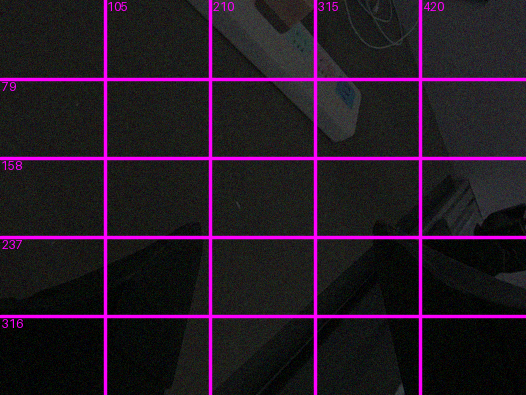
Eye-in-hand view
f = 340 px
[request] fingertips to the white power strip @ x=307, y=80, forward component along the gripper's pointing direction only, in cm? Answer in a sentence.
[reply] Only counting the approach direction, the white power strip @ x=307, y=80 is forward of the fingertip plane by 24.2 cm.
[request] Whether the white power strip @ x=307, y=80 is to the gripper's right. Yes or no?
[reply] Yes.
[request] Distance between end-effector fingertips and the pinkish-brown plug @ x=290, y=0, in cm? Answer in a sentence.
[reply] Measured at the fingertips, my distance to the pinkish-brown plug @ x=290, y=0 is 25.5 cm.
